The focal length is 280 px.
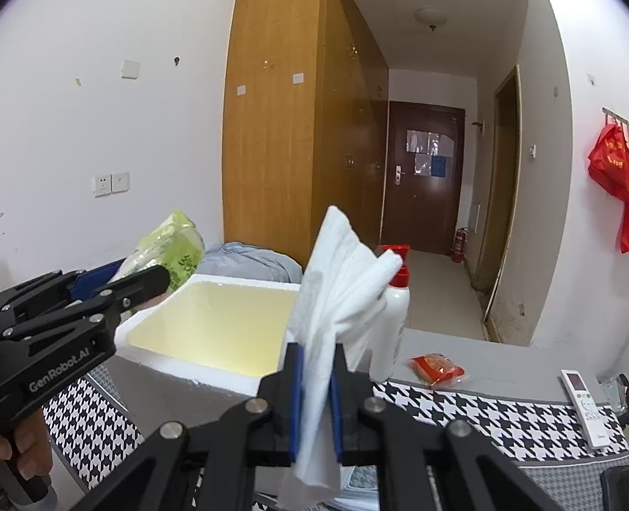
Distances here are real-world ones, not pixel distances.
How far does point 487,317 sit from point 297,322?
7.431 feet

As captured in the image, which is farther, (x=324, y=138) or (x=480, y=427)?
(x=324, y=138)

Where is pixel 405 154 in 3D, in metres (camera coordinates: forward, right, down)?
(3.461, 1.208, -1.376)

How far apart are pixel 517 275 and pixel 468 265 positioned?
5.176 feet

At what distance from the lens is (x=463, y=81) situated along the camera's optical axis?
9.332 ft

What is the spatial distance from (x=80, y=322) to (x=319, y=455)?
0.374 ft

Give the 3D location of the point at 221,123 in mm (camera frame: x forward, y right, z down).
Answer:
(1489, -552, -802)

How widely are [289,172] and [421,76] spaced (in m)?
3.028

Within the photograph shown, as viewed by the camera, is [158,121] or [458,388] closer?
[458,388]

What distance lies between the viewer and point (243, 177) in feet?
5.097

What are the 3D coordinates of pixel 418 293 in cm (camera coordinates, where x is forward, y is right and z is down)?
(241.3, 94.7, 33.6)

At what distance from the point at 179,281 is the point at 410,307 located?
221.3 centimetres

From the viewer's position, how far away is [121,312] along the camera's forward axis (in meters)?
0.124

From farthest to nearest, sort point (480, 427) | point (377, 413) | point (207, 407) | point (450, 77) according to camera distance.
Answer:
point (450, 77) > point (480, 427) > point (207, 407) > point (377, 413)

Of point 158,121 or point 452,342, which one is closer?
point 452,342

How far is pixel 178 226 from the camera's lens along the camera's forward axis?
17.2 centimetres

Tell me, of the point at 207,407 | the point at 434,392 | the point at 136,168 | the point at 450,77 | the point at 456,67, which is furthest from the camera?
the point at 450,77

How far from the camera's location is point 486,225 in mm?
2357

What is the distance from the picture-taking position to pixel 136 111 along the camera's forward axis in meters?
0.950

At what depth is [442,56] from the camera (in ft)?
7.940

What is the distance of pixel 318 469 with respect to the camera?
0.282 ft

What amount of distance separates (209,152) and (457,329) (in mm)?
2052

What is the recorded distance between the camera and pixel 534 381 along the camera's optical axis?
33.5cm
